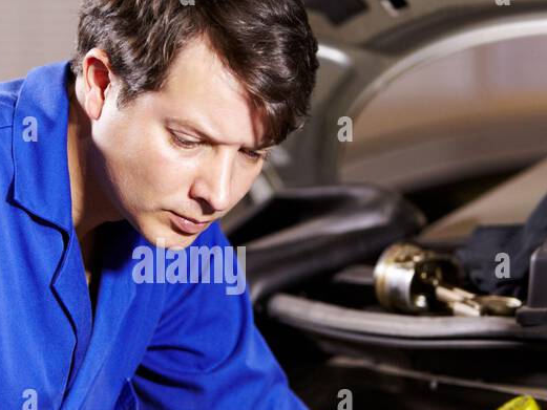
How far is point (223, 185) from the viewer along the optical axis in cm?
110

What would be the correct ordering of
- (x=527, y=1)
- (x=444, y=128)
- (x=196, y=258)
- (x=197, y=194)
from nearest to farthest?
(x=197, y=194) → (x=196, y=258) → (x=527, y=1) → (x=444, y=128)

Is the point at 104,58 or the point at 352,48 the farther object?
the point at 352,48

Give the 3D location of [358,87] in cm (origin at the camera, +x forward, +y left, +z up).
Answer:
(201, -14, 19)

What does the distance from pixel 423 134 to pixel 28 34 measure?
5.48ft

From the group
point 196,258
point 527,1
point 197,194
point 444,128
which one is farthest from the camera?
point 444,128

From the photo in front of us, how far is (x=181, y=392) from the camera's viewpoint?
1387 mm

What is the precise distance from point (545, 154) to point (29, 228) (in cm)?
149

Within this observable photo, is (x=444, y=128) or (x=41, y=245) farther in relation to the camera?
(x=444, y=128)

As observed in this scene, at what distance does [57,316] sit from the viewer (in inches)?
47.2

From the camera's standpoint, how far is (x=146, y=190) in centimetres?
111

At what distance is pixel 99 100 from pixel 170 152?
106 mm

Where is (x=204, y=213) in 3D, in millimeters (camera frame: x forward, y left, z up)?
(1124, 64, -8)

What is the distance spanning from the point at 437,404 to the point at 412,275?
0.20 metres

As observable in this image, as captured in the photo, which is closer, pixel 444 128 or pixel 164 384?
pixel 164 384

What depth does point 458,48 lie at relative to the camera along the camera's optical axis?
192 cm

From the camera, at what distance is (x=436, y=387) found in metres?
1.60

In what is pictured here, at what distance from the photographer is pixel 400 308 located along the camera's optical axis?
1604 mm

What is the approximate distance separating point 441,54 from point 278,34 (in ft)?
2.92

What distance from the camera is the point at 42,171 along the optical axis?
1.17 metres

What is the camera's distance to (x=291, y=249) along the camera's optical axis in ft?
5.98

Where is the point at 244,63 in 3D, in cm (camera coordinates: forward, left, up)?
(108, 3, 12)

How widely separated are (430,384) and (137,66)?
0.68 m
